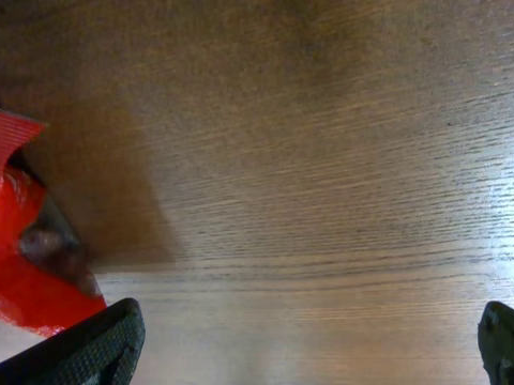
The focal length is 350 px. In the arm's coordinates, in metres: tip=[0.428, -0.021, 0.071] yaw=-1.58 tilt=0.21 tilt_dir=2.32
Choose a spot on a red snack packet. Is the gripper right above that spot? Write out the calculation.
Red snack packet: at (18, 293)
Spot straight below the gripper: (336, 176)
Offset right in the image ≈ -0.160 m
Offset up in the image ≈ -0.061 m
Image right, in the arm's axes = (cos(yaw), sin(yaw)) = (cos(-1.58), sin(-1.58)) = (-0.009, -1.000)
Image up, in the arm's axes = (-sin(yaw), cos(yaw)) = (1.000, -0.009)
Move = offset right * image right + offset up * image up = -0.160 * (-0.009, -1.000) + (-0.061) * (1.000, -0.009) = (-0.060, 0.161) m
New position = tip + move = (0.428, -0.021) + (-0.060, 0.161) = (0.368, 0.140) m
Length of the move = sqrt((-0.060)^2 + 0.161^2) = 0.172 m
Lined up (within 0.02 m)? 0.172 >= 0.02, so no
